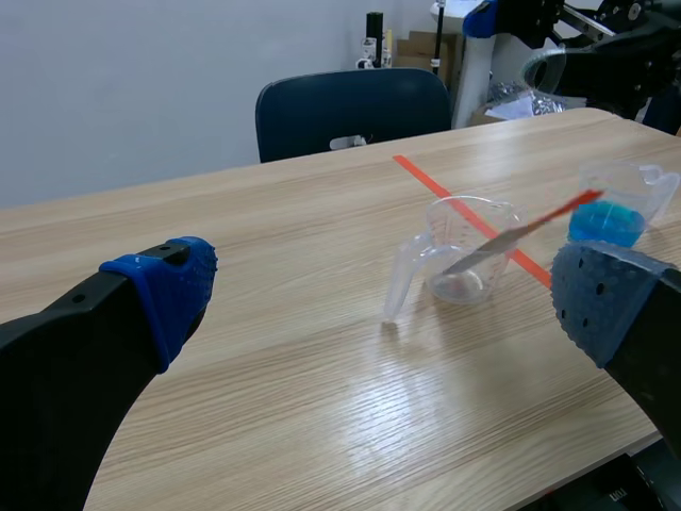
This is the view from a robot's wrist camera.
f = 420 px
| the surface at <381, 134> range from camera (millimeters) | 956 |
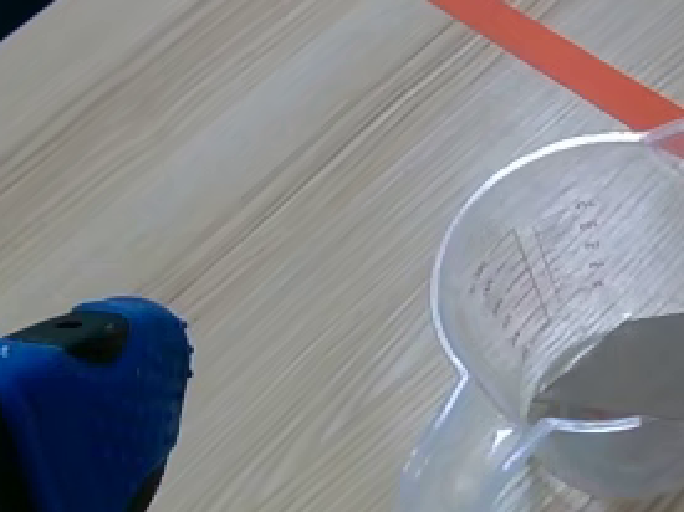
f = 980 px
| the surface at <647, 326> range from camera (millimeters) | 297 |
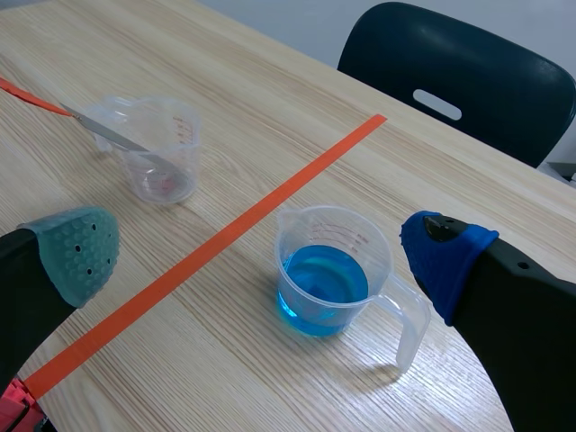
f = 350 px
| the blue cup @ <328, 271> range from camera (millimeters) | 339 |
